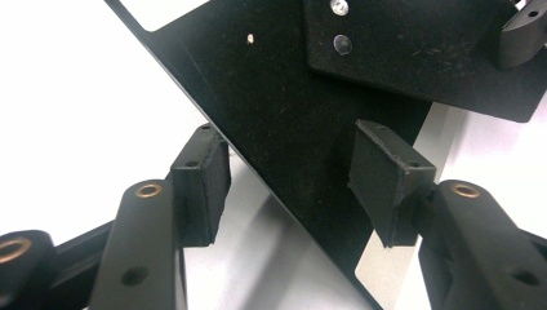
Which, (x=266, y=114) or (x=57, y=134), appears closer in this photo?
(x=266, y=114)

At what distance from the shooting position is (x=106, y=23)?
0.205m

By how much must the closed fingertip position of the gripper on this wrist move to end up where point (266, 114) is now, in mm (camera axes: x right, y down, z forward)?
(-7, -10, -9)

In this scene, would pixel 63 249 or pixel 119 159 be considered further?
pixel 119 159

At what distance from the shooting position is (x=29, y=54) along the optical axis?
0.178m

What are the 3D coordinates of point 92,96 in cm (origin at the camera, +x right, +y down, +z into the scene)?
(-10.7, -3.5, 16.4)

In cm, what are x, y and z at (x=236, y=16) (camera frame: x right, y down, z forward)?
(-1.3, -4.8, 9.6)

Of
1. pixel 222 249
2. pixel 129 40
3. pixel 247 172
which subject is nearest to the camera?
pixel 222 249

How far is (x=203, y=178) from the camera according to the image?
0.076 metres

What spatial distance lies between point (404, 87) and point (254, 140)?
0.253 feet

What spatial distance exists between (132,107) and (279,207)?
0.103m

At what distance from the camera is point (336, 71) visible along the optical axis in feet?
0.351

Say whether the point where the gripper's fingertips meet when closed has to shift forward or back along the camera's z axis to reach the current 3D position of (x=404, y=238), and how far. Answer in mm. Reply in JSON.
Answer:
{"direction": "back", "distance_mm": 31}

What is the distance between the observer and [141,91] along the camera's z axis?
171mm

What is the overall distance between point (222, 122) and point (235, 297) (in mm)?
71

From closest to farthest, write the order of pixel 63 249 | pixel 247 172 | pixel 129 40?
1. pixel 63 249
2. pixel 247 172
3. pixel 129 40

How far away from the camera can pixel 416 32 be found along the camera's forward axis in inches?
5.16

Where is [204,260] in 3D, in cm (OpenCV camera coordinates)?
(-2.9, 4.5, 11.9)

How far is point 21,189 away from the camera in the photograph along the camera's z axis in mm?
128

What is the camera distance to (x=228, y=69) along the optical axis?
3.69 inches

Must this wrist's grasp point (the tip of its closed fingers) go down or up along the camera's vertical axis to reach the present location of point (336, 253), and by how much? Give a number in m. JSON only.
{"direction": "down", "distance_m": 0.045}

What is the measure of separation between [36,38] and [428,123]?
0.268 metres

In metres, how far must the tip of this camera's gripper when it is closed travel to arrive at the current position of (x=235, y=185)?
0.046

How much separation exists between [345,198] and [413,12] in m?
0.095

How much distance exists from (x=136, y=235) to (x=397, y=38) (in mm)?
132

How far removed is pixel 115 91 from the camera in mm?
168

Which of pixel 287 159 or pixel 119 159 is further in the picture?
pixel 119 159
